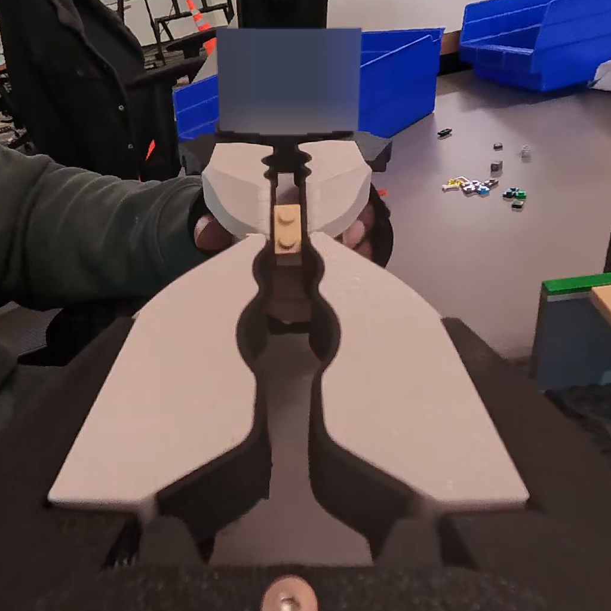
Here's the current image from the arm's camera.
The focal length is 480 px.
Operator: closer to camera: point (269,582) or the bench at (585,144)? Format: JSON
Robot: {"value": "point (269,582)"}
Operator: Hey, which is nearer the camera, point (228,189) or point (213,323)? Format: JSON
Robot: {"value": "point (213,323)"}
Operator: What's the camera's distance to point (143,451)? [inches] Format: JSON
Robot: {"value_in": 2.8}
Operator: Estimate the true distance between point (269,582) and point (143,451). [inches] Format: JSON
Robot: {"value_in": 1.1}
